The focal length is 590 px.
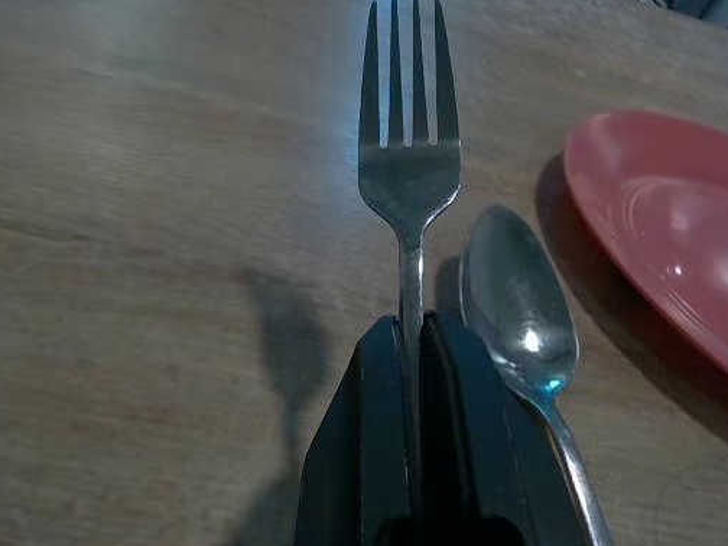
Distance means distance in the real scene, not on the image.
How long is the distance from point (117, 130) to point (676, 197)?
232mm

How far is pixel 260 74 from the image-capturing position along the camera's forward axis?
0.242 metres

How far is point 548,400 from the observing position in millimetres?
156

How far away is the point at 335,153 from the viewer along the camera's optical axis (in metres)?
0.220

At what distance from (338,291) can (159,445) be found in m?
0.067

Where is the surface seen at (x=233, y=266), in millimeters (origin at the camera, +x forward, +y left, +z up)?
(166, 37, 2)

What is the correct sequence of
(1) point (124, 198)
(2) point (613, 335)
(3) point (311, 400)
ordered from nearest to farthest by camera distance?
1. (3) point (311, 400)
2. (1) point (124, 198)
3. (2) point (613, 335)

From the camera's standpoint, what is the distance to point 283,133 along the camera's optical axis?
21.7 cm

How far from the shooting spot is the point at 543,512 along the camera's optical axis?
0.067m

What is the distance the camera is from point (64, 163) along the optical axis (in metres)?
0.172

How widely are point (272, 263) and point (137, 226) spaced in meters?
0.039

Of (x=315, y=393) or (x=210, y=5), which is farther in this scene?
(x=210, y=5)

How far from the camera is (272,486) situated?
130 millimetres

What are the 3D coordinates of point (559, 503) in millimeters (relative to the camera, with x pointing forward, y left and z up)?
(68, -22, -26)

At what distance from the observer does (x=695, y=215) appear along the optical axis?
0.258 meters

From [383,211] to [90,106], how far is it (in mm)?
130

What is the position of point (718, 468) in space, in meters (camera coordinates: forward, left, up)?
(0.170, -0.099, -0.055)

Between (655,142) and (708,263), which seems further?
(655,142)

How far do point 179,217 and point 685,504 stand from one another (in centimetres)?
15.8

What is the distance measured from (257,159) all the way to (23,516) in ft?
0.421

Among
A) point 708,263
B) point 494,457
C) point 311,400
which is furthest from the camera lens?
point 708,263

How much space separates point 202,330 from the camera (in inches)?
5.87

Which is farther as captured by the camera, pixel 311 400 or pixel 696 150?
pixel 696 150
